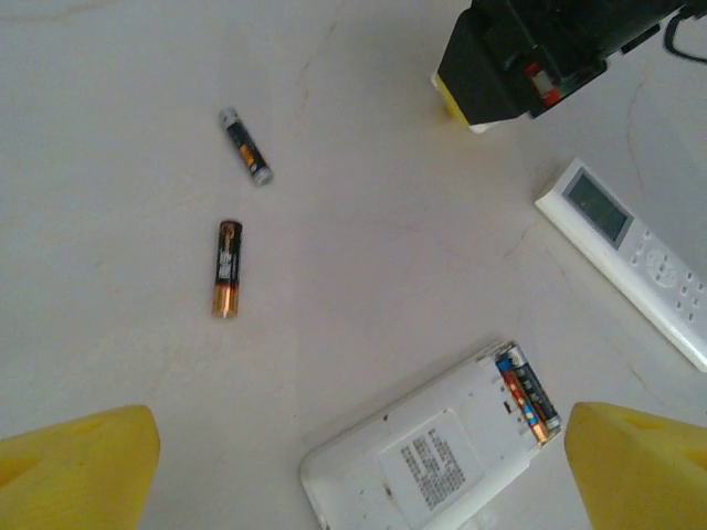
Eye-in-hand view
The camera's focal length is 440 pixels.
If a divider were set up midway between the white remote control and the gold-ended battery @ (227,284), which compartment would the white remote control end up in, from the camera's view: left or right?
1. left
2. right
2
From the wrist camera's view, which side of the white remote control faces toward the gripper: left or right?
1. right
2. left
2
Which half of the photo, left or right, would you crop off to keep the gold-ended battery @ (227,284)?
1. right
2. left
1
